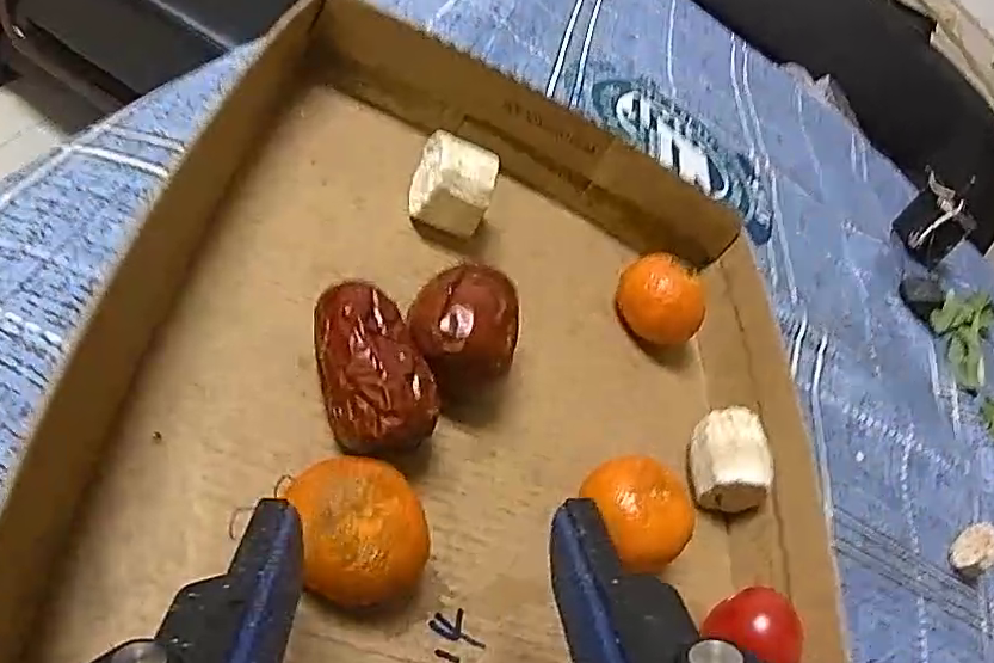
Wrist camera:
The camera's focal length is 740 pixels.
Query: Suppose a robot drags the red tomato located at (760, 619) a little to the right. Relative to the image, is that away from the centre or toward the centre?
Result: away from the centre
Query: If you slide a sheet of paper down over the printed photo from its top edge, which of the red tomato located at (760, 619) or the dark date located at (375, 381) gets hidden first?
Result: the dark date
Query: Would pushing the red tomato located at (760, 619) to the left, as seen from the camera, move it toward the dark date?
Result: yes
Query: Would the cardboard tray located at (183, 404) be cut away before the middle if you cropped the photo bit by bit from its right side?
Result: no
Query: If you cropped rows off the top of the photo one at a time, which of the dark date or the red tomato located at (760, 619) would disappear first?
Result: the dark date
